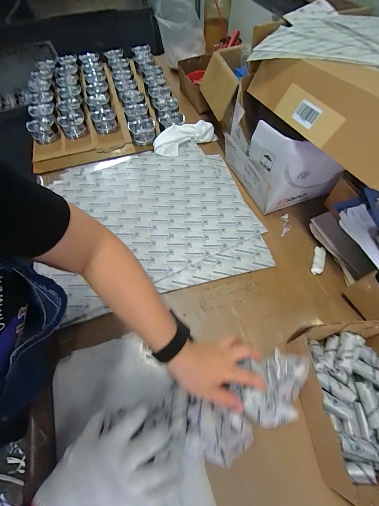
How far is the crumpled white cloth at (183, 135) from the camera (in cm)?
73.3
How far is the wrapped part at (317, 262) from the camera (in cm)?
52.1
